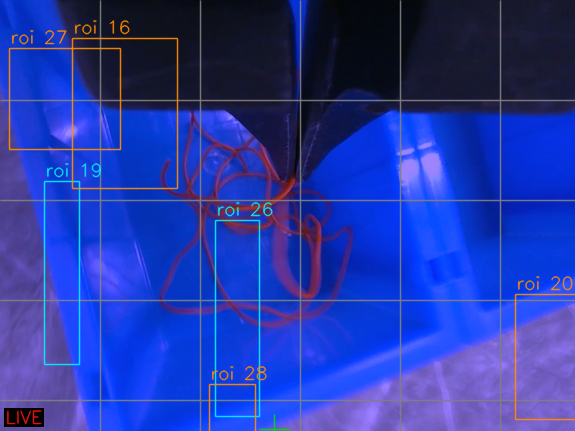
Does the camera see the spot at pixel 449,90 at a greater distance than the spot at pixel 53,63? No
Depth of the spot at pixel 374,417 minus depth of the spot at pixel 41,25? About 11.2cm.
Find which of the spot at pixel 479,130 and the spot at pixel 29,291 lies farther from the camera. That would be the spot at pixel 479,130.
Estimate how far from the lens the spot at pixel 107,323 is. Looks like 13.5cm.
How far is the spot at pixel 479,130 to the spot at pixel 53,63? Around 29.5cm.
